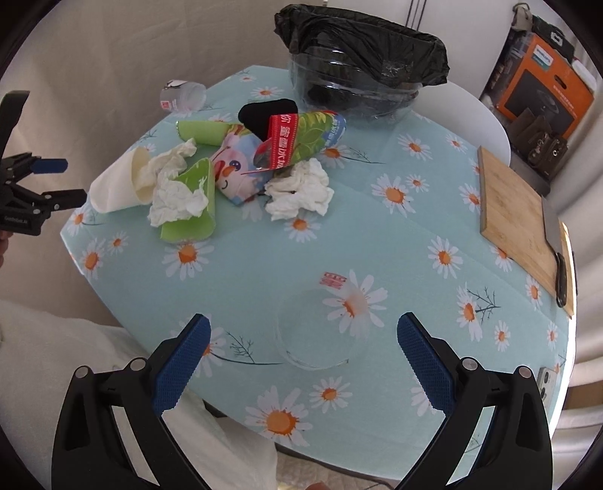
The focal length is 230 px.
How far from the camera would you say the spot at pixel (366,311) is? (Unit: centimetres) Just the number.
21.5

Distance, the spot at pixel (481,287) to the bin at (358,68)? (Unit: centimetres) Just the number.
32.3

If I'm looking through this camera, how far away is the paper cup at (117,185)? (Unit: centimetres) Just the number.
21.4

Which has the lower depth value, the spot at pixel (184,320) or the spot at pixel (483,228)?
spot at pixel (184,320)

